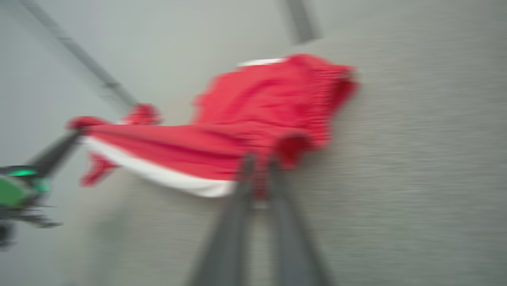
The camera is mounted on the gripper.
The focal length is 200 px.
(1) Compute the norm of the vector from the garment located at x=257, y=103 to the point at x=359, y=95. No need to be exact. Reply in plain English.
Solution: It comes to 0.11 m.
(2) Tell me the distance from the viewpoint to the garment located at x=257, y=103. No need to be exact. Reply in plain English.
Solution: Its depth is about 0.23 m.
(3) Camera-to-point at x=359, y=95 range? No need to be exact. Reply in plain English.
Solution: The point at x=359, y=95 sits about 0.19 m away.
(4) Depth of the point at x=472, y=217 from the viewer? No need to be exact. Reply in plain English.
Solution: Around 0.10 m.
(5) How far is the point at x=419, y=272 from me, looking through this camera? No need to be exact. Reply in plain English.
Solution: Looks like 0.10 m.
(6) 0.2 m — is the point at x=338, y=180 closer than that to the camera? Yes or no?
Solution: Yes.
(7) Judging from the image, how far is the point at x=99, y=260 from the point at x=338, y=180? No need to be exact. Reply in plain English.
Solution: About 0.33 m, straight-line.
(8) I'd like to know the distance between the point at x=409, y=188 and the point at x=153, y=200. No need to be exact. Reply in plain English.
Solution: It's about 0.28 m.
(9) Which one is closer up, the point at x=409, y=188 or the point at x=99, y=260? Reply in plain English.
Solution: The point at x=409, y=188 is nearer.
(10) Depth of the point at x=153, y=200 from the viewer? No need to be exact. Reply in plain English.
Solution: Depth: 0.27 m.
